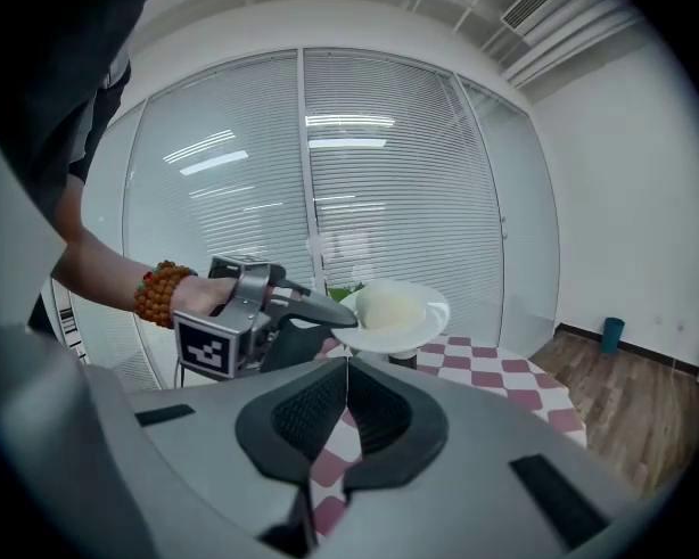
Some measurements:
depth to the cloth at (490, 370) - 369 mm
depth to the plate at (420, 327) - 176 mm
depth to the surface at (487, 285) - 847 mm
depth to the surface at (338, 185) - 676 mm
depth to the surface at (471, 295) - 834 mm
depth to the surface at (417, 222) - 743 mm
